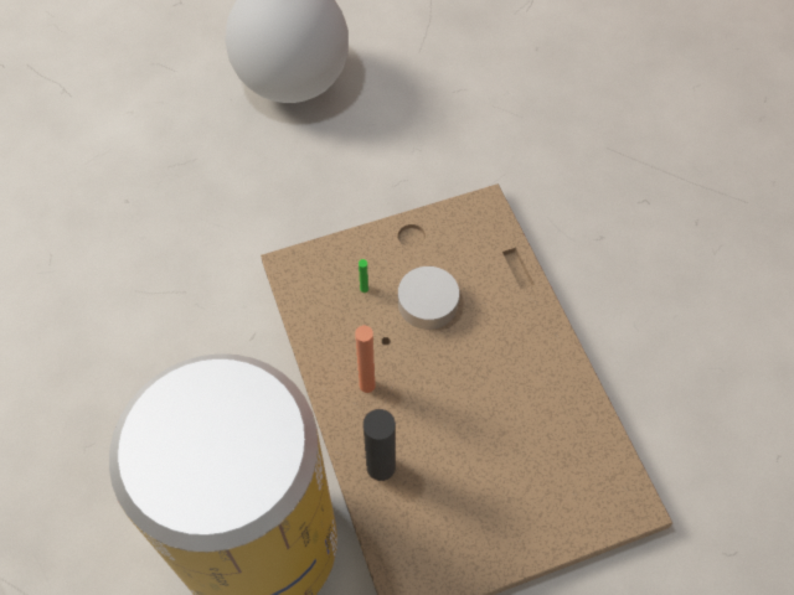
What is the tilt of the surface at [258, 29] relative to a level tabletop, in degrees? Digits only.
38
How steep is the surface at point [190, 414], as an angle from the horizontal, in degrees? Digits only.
0
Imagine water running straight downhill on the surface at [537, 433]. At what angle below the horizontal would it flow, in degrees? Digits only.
0
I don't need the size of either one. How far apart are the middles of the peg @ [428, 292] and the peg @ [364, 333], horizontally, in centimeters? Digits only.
5.1
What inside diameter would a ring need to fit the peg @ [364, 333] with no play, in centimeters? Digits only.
0.7
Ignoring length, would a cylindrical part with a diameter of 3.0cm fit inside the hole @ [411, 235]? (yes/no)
no
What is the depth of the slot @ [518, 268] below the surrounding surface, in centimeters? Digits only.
0.4
